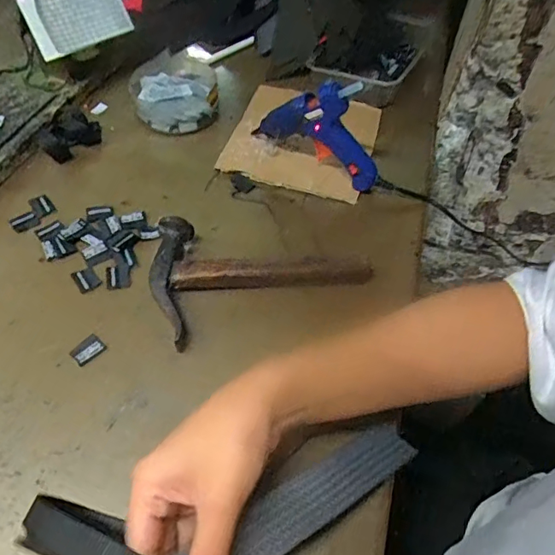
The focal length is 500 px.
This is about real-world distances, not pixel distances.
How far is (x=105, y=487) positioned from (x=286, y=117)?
0.359 meters

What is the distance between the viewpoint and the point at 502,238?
566 millimetres

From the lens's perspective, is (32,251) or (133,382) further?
(32,251)

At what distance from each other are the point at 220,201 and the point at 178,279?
4.71 inches

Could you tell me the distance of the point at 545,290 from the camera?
12.80 inches

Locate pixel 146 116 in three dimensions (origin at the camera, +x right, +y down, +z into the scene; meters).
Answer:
(-0.148, -0.181, 0.559)

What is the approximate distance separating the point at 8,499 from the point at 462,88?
53.4 centimetres

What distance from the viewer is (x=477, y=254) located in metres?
0.596

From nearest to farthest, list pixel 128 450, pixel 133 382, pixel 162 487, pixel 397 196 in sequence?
pixel 162 487 → pixel 128 450 → pixel 133 382 → pixel 397 196

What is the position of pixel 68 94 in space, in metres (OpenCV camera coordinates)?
(-0.243, -0.213, 0.576)

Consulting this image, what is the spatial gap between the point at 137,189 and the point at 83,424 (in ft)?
0.795

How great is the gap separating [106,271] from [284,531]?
264 millimetres

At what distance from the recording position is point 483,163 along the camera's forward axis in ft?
1.745

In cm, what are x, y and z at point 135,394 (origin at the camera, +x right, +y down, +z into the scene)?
(-10.7, 8.8, 37.4)

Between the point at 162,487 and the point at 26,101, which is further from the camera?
the point at 26,101

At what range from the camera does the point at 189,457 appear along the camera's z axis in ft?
0.855

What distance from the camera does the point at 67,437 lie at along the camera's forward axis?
1.144ft

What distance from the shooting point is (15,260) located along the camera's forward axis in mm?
444

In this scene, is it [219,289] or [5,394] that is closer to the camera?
[5,394]

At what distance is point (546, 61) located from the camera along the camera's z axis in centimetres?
41.3

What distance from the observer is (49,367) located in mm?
382

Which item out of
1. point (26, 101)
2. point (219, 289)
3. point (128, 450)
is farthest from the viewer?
point (26, 101)

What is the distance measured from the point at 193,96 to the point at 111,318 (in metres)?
0.291
